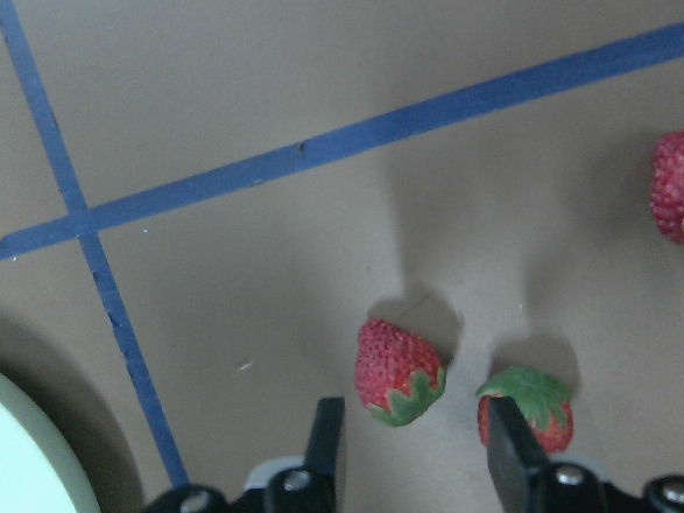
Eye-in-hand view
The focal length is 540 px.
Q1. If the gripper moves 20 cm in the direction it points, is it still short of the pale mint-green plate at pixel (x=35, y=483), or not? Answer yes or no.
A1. no

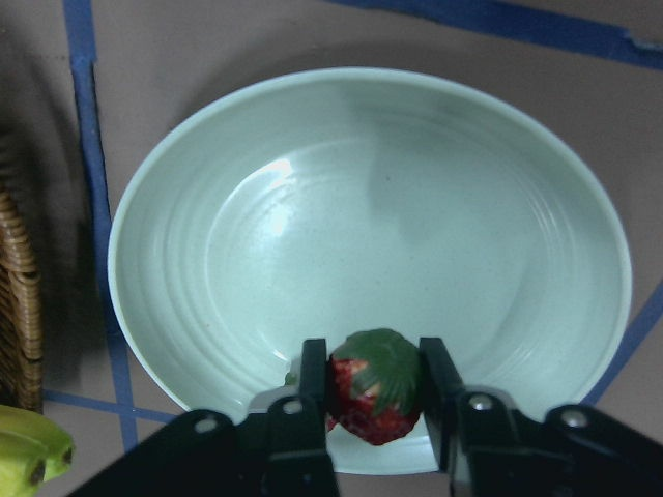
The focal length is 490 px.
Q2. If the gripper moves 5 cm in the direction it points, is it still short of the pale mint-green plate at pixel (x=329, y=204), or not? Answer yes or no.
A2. no

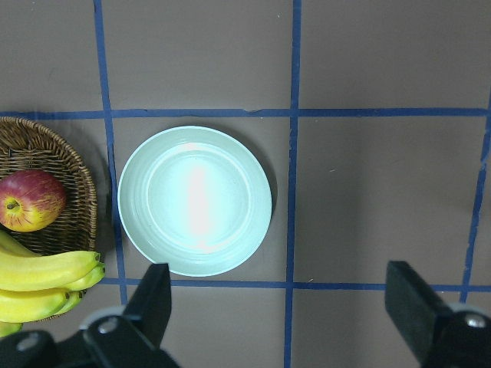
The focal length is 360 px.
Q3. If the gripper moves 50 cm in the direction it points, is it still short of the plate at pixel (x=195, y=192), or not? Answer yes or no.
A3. no

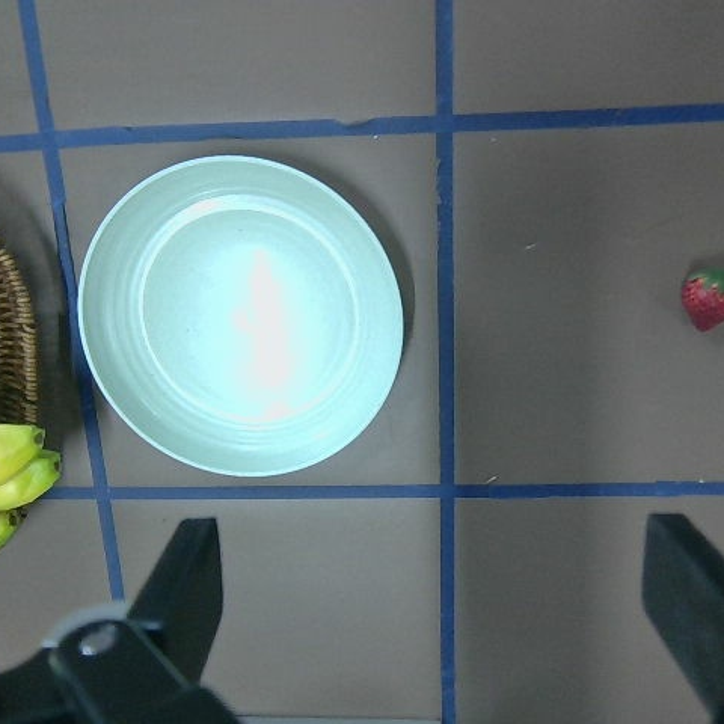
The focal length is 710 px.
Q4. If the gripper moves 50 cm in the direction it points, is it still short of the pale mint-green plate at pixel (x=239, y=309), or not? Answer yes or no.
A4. no

